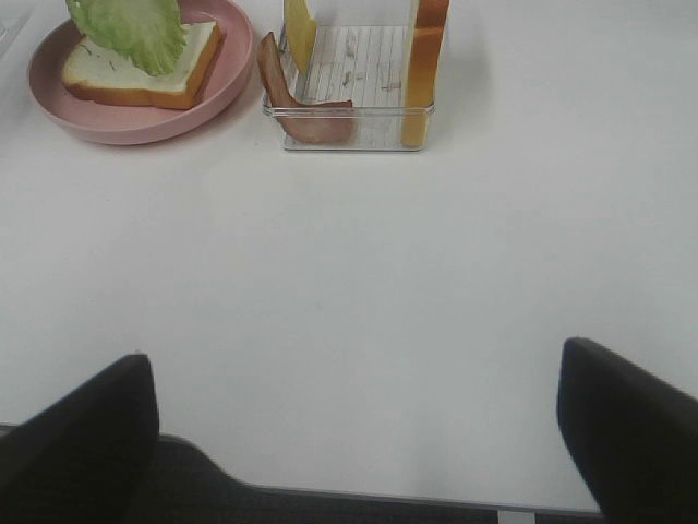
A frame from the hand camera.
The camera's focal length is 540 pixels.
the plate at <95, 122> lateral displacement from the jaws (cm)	left 21.2
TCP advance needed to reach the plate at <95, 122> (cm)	38.5
